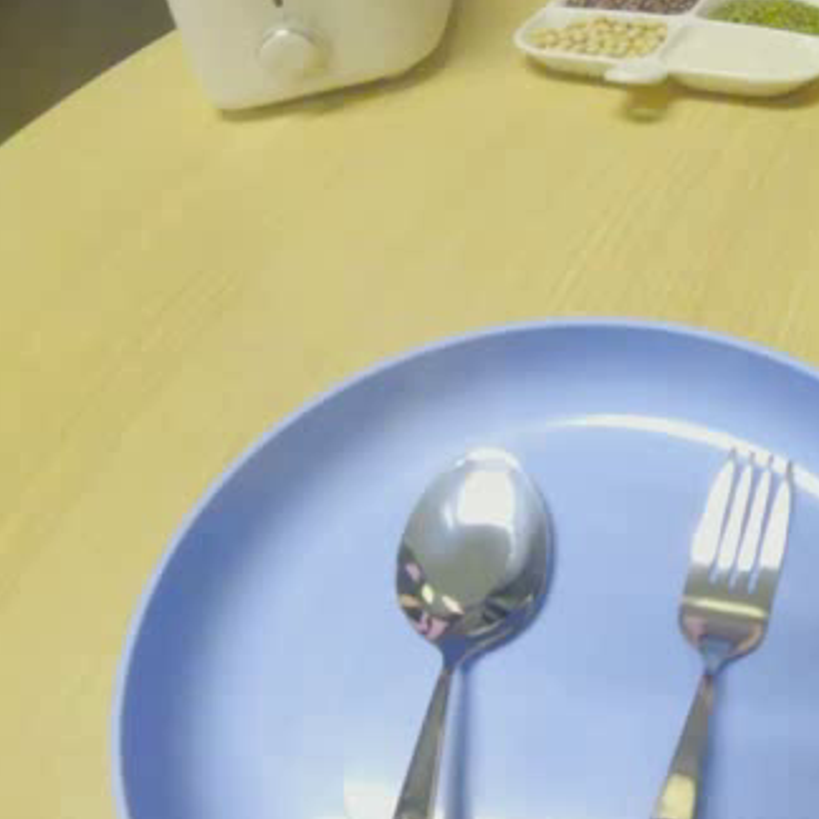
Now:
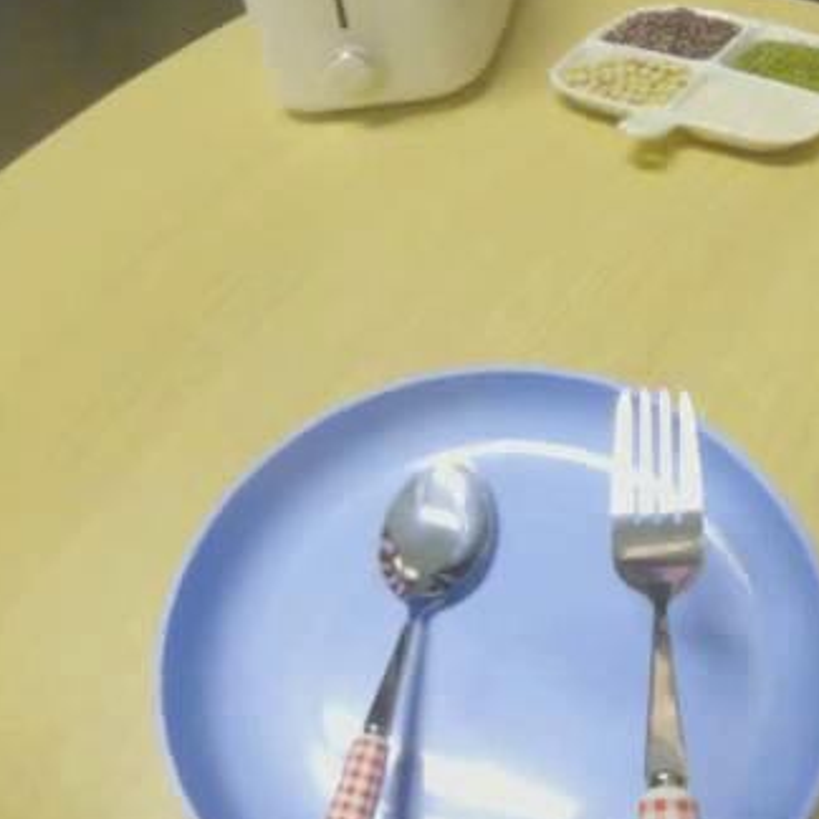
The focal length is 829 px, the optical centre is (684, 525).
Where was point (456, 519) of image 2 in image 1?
[500, 533]
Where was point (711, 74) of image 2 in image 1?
[690, 26]
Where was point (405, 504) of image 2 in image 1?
[430, 516]
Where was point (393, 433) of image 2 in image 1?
[405, 417]
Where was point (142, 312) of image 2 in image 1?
[81, 331]
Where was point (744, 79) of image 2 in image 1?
[727, 28]
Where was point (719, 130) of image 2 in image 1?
[715, 74]
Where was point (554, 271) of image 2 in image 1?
[562, 228]
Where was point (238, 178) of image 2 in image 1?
[178, 181]
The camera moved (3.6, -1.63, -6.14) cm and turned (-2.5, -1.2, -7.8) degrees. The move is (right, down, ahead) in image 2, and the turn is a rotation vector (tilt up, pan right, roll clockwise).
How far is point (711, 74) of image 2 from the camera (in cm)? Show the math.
Match in image 1: (690, 26)
Lens distortion: too large to triangulate
Depth ≈ 40.8 cm
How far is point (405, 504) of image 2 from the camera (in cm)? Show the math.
Match in image 1: (430, 516)
Lens distortion: too large to triangulate
Depth ≈ 26.8 cm
